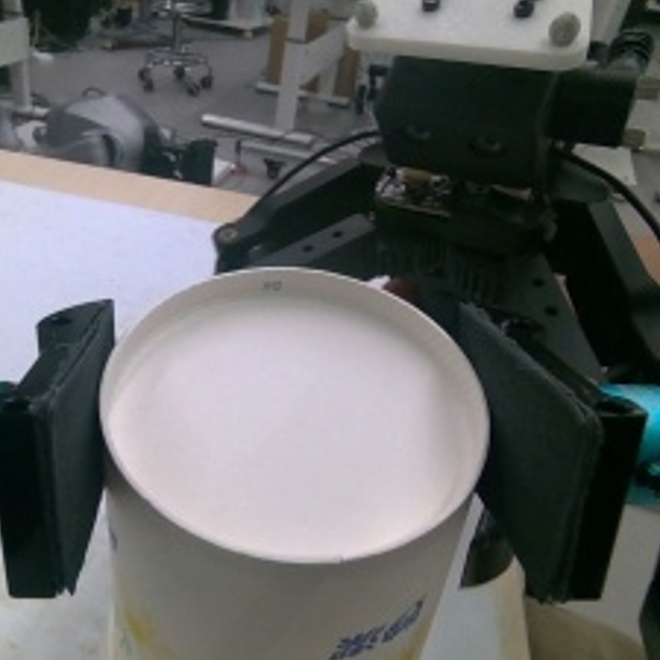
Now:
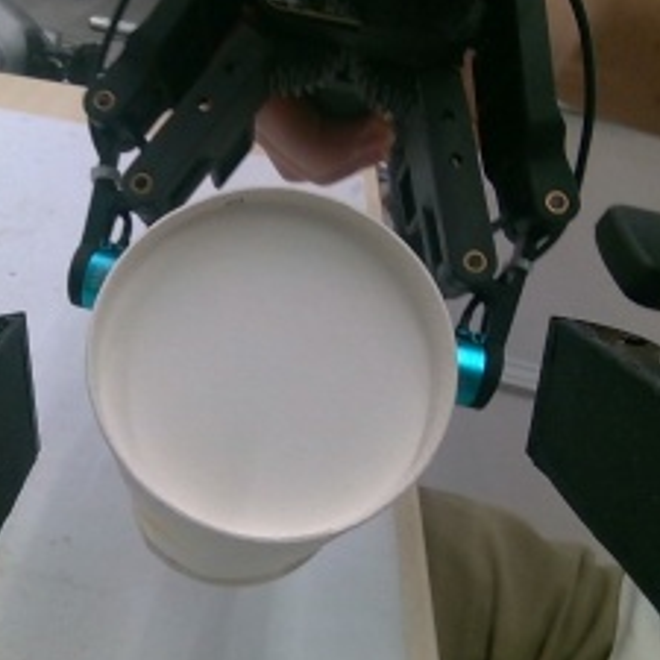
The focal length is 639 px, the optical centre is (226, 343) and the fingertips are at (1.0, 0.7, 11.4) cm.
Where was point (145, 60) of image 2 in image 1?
[265, 215]
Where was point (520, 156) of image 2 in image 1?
[624, 316]
